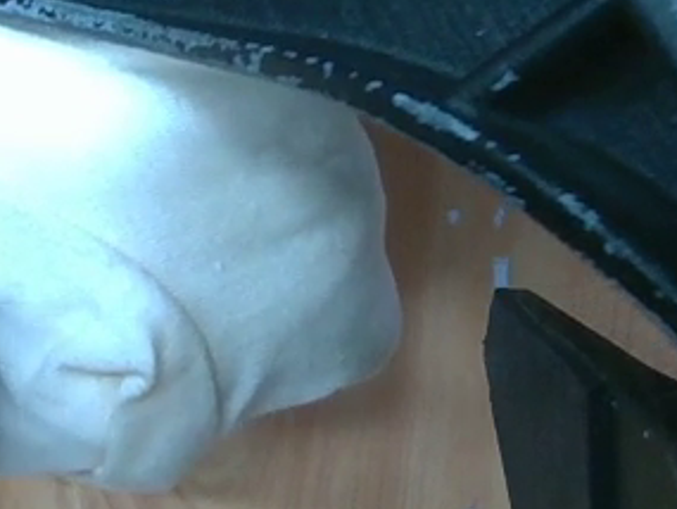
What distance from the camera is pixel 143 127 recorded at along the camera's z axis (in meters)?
0.119

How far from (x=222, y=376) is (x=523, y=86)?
0.219ft

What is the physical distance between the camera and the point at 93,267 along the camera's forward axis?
0.123 metres

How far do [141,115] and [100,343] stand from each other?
28 mm

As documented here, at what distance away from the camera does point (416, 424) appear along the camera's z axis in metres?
0.168

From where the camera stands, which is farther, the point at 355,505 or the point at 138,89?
the point at 355,505

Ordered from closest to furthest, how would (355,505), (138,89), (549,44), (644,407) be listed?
(549,44), (644,407), (138,89), (355,505)

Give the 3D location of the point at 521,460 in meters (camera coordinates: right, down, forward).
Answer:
(0.023, 0.025, 0.131)

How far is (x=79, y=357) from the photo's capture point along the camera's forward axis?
0.125 m

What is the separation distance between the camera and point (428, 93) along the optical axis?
0.267 feet

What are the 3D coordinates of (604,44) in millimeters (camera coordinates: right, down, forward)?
(19, -16, 75)

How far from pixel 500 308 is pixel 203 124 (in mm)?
49

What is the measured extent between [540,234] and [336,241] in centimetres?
4.9

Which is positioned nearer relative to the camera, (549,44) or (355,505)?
(549,44)

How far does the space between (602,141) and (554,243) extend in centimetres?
9.3

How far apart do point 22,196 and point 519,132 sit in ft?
0.223

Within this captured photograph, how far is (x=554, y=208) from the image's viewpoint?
0.074 metres

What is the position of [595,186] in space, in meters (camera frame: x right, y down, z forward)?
(0.018, -0.005, 0.075)

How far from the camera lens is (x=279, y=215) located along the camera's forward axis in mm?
128

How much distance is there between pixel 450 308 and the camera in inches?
6.60

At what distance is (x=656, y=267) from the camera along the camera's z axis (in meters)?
0.070

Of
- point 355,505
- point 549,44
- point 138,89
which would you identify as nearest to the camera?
point 549,44
